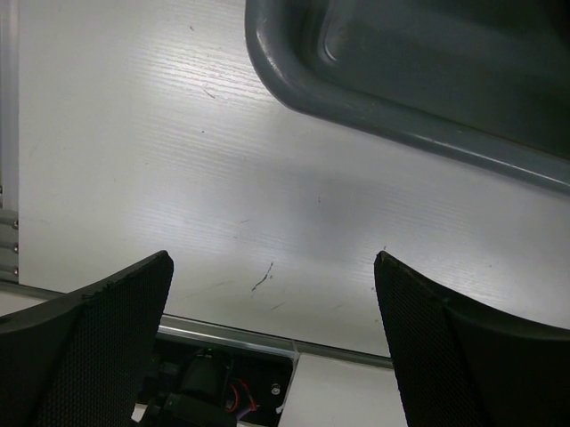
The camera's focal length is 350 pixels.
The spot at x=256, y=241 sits 37 centimeters from the camera.
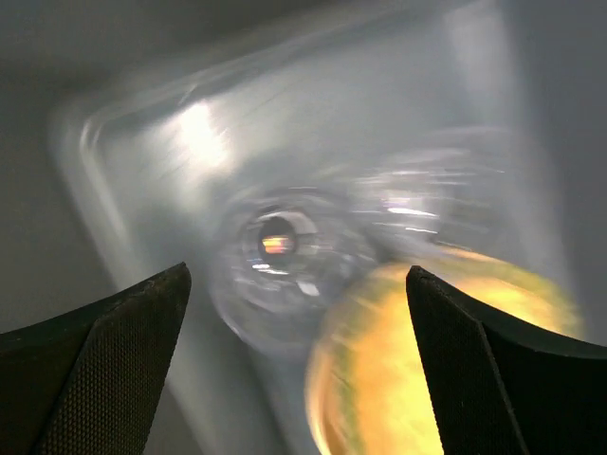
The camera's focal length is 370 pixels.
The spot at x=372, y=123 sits 28 centimeters from the camera.
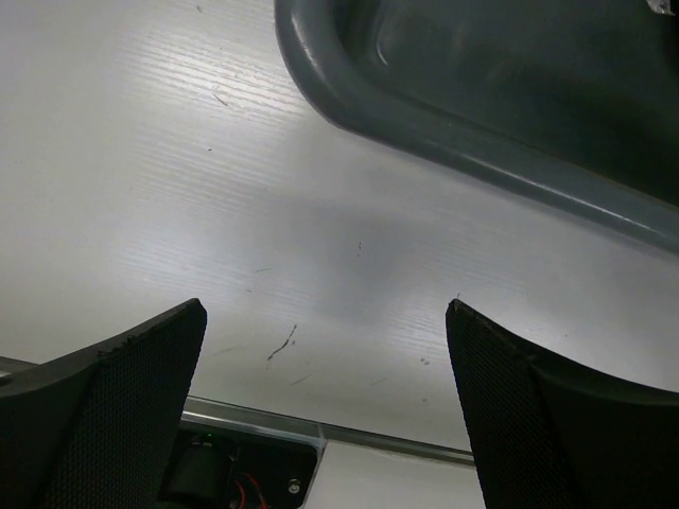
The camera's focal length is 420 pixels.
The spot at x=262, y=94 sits 29 centimeters from the camera.
